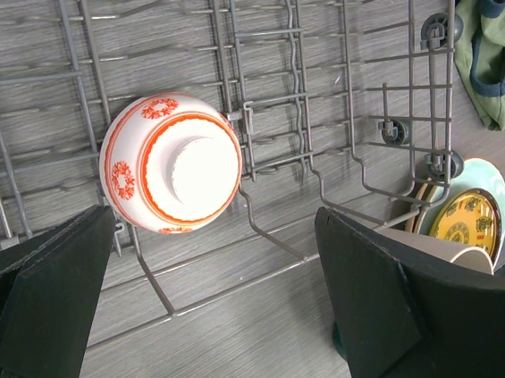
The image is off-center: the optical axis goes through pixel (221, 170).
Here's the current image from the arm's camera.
Input: Find the displacement vector from the gripper fingertips to the beige cup, in millimetres, with components along the camera axes, x right, y down, z forward.
Output: (219, 56, 148)
